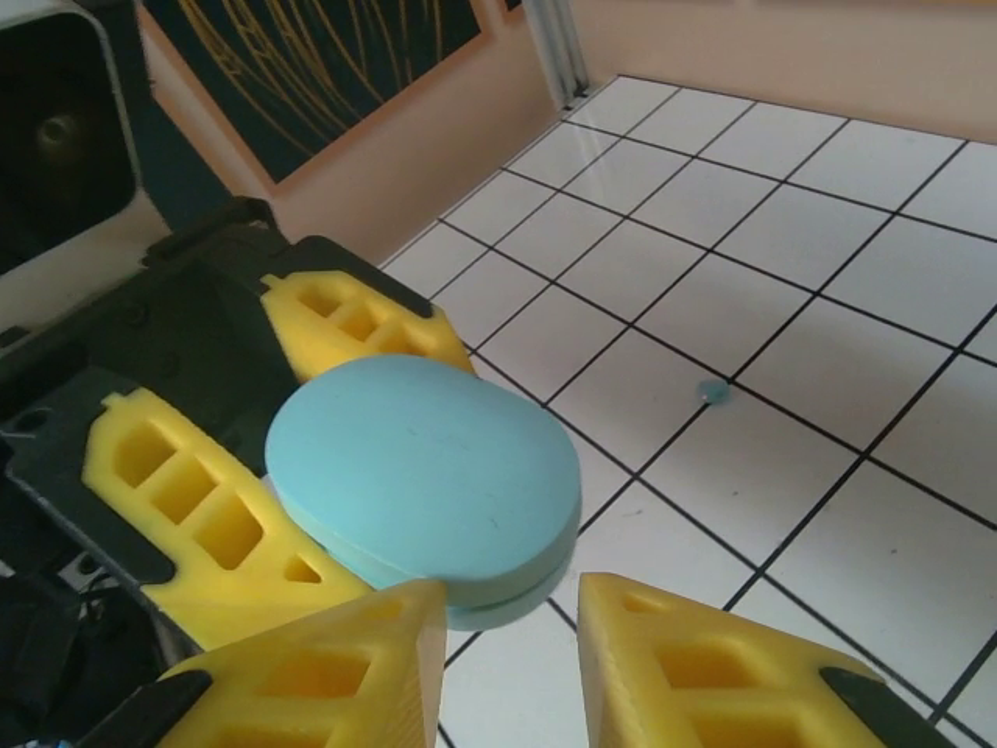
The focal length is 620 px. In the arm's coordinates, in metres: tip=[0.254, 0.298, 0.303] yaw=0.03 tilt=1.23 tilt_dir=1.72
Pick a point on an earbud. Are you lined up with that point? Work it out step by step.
Earbud: at (715, 391)
Where the gripper would land if it went straight down: (511, 607)
Gap right in the image ≈ 0.063 m
Gap up in the image ≈ 0.254 m
Image right, in the arm's axes = (cos(yaw), sin(yaw)) = (cos(0.03), sin(0.03)) = (1.000, 0.030)
Image up, in the arm's axes = (-sin(yaw), cos(yaw)) = (-0.030, 1.000)
Move = gap right * image right + gap up * image up = 0.063 * (1.000, 0.030) + 0.254 * (-0.030, 1.000) = (0.055, 0.256) m
Goal = tip + move = (0.254, 0.298) + (0.055, 0.256) = (0.309, 0.554) m
Length of the move = sqrt(0.055^2 + 0.256^2) = 0.262 m
Lined up (within 0.02 m)? 0.262 >= 0.02, so no
